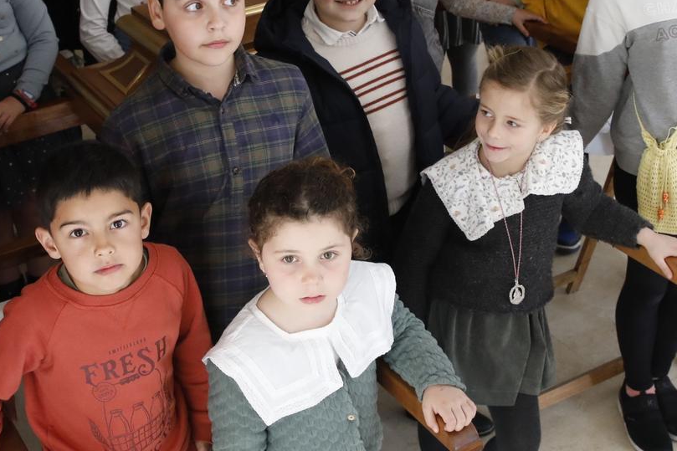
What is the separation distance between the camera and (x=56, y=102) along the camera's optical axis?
2267mm

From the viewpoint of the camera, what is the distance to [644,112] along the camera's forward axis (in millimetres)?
2218

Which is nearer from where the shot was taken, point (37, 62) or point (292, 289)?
point (292, 289)

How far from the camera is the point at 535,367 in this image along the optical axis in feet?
6.88

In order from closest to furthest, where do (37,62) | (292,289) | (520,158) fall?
(292,289)
(520,158)
(37,62)

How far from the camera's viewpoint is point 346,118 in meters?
2.09

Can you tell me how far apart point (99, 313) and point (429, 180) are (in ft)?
2.14

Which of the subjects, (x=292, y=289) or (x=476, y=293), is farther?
(x=476, y=293)

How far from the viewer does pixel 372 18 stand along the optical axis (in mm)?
2122

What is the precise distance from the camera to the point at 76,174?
1.53m

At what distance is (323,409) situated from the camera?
1651 mm

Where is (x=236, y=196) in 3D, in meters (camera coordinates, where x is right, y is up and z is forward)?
(-0.17, 0.05, 1.81)

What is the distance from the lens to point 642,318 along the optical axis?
2.44 metres

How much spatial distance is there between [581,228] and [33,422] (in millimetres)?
995

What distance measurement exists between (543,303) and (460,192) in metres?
0.30

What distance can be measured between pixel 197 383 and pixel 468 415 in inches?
17.1

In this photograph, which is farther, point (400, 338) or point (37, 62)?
point (37, 62)

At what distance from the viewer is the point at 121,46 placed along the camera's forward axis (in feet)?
9.42

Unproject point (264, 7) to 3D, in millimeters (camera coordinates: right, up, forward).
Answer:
(-144, 424, 2099)

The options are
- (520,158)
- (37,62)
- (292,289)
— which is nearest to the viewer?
(292,289)

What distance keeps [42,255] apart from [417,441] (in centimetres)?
103

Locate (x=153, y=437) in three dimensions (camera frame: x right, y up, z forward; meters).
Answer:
(-0.29, -0.33, 1.73)

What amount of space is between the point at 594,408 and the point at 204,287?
124 cm
